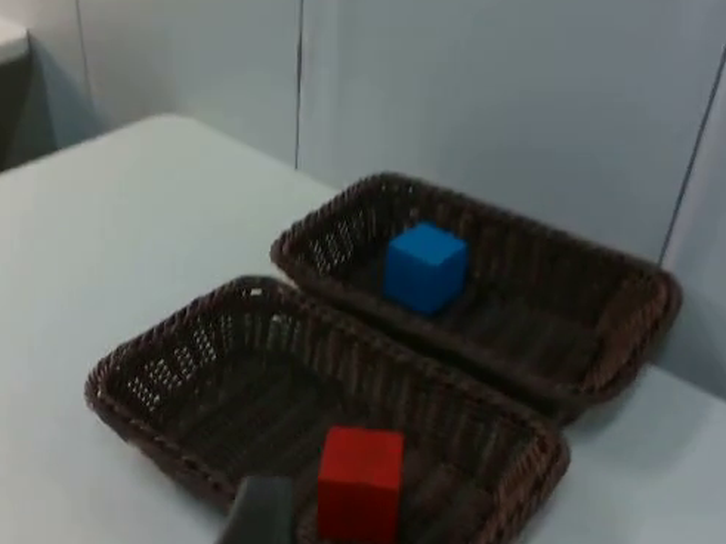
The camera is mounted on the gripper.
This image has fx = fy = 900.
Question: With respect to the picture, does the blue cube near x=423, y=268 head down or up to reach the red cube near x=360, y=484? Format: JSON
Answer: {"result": "down"}

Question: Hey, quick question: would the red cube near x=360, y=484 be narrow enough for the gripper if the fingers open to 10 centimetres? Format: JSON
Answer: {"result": true}

